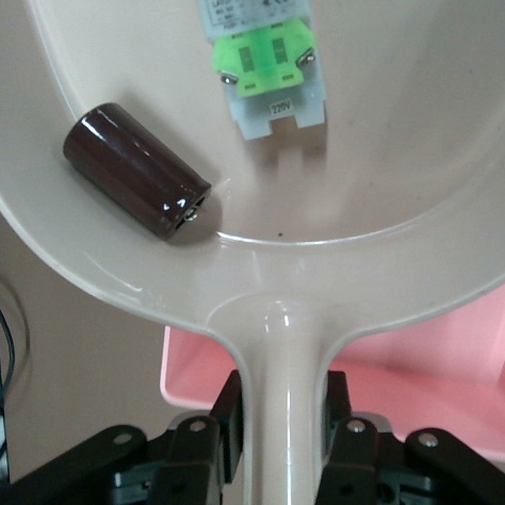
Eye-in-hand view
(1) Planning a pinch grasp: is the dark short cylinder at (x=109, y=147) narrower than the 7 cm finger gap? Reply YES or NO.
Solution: YES
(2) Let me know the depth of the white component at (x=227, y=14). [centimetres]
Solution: Its depth is about 15.5 cm.
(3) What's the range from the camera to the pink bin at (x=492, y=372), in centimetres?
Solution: Roughly 40.8 cm from the viewpoint.
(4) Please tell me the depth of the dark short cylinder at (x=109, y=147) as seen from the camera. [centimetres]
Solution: That's 15.7 cm.
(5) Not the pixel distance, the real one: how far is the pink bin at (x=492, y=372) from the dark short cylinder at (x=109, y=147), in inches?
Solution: approx 15.5 in
